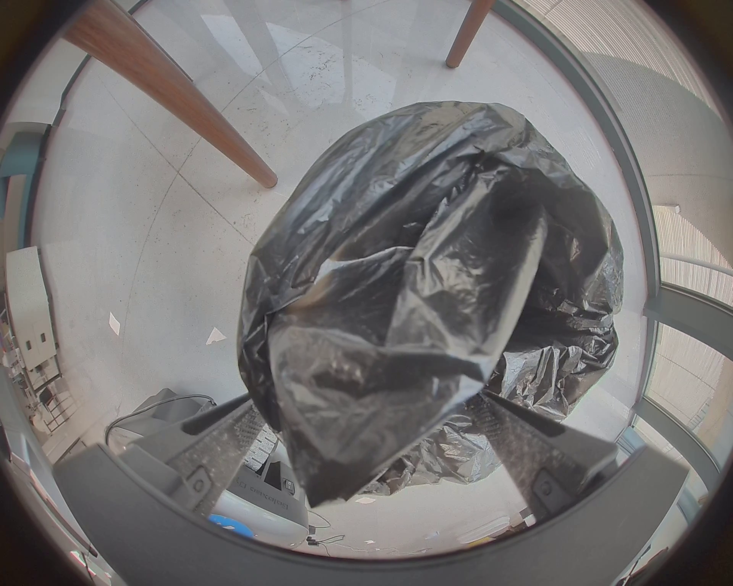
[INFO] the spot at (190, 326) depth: 32.4 centimeters.
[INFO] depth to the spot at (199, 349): 33.6 centimeters.
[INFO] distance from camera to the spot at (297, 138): 26.5 centimeters.
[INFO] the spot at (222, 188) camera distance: 27.3 centimeters.
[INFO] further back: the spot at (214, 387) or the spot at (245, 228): The spot at (214, 387).
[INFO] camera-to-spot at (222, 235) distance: 29.2 centimeters.
